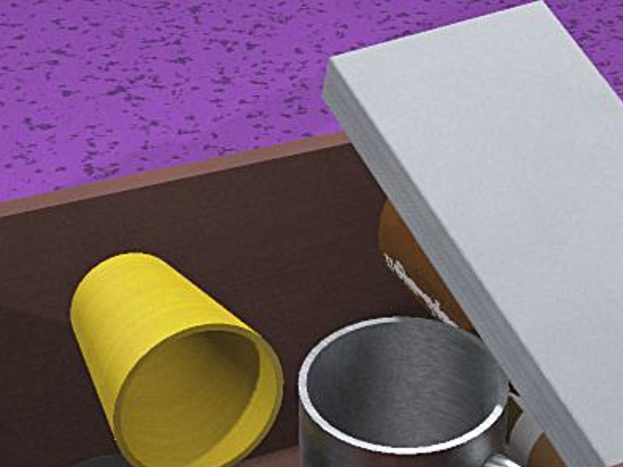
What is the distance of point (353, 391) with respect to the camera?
2.310ft

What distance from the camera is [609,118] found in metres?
0.71

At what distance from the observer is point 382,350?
697mm

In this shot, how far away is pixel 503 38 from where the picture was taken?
0.73 m

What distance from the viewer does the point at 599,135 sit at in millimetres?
705

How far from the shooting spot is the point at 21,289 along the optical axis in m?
0.75

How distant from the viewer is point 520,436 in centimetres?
76.5
